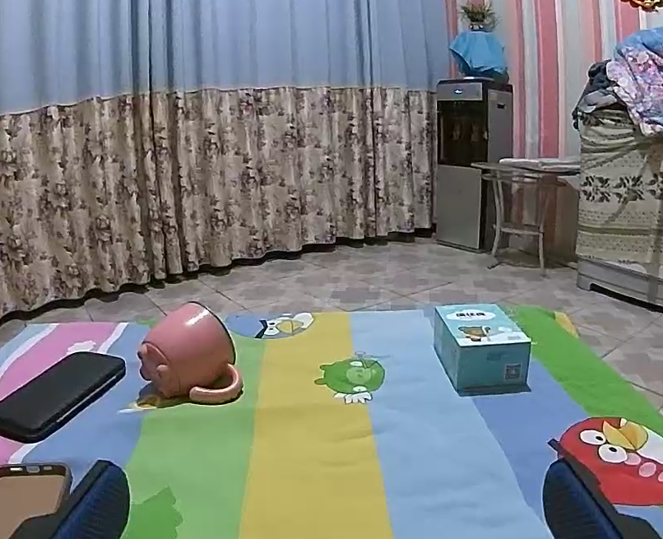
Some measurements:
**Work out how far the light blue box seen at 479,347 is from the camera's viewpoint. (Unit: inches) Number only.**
17.2

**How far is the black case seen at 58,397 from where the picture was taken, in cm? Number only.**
42.0

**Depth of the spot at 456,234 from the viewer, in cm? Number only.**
306.3

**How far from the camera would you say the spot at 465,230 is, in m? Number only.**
2.992

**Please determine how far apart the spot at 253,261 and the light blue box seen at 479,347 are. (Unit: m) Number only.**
2.456

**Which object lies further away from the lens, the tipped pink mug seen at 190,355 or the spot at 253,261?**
spot at 253,261

